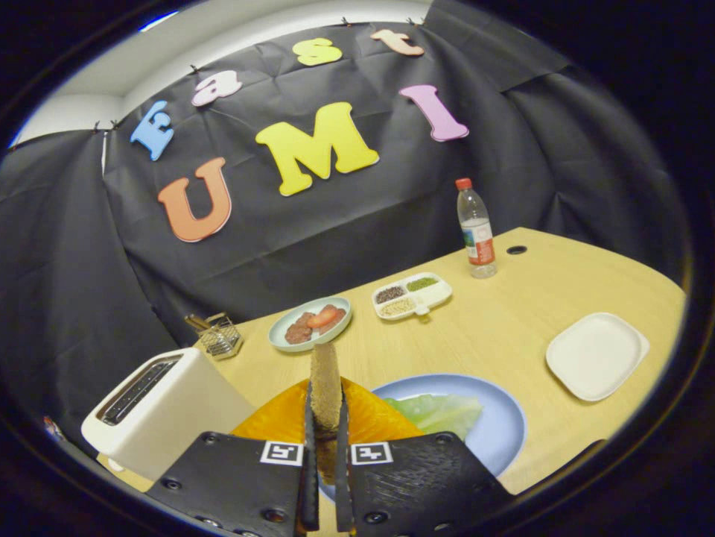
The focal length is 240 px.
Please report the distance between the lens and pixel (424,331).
0.391 m.

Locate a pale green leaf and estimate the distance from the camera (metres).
(440,412), 0.186 m

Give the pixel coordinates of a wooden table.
(507,328)

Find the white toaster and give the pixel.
(164,406)

